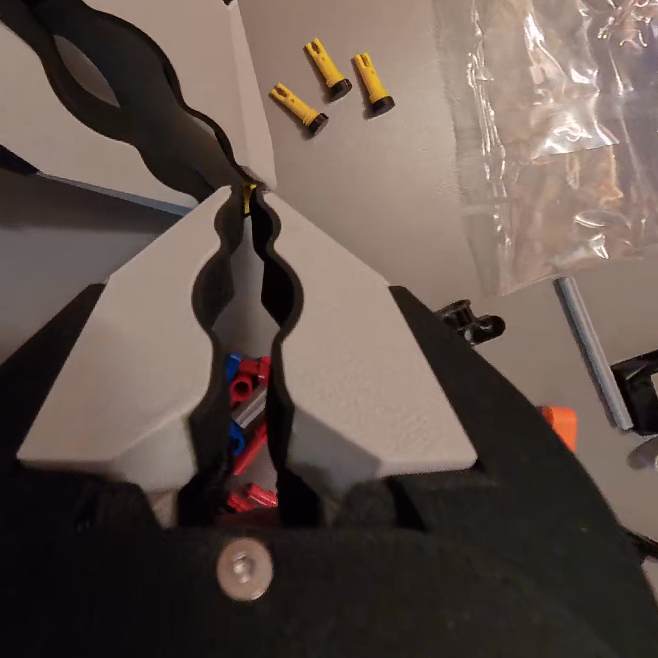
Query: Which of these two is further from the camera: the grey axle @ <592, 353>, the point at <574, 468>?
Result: The grey axle @ <592, 353>
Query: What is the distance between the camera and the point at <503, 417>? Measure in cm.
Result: 7.9 cm
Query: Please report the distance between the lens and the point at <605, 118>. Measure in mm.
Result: 173 mm
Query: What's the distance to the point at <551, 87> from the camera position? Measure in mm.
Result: 169 mm
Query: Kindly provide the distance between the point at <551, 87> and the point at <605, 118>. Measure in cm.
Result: 2.1 cm
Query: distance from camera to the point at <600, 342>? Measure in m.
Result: 0.190 m
